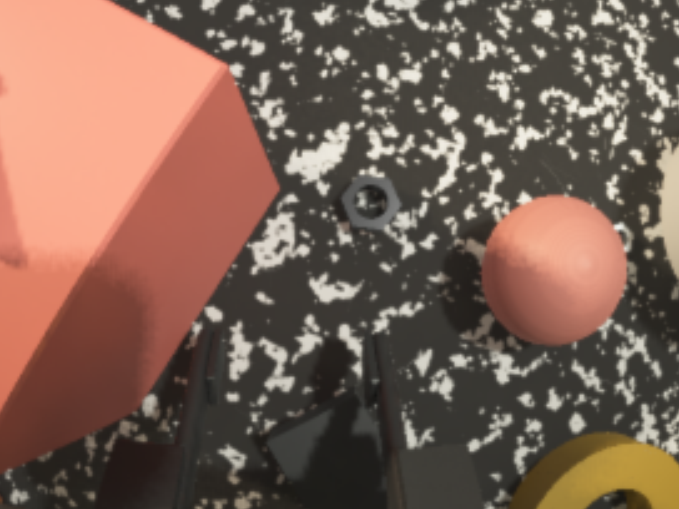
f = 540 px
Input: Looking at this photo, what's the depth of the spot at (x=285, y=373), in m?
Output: 0.166
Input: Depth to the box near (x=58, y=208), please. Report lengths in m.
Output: 0.077
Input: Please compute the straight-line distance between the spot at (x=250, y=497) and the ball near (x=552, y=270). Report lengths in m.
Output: 0.114
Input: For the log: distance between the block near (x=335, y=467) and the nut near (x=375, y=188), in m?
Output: 0.085
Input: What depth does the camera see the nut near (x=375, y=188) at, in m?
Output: 0.168
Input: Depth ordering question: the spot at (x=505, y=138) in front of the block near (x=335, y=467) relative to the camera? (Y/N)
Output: N
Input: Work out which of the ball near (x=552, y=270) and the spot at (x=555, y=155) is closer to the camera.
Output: ball near (x=552, y=270)
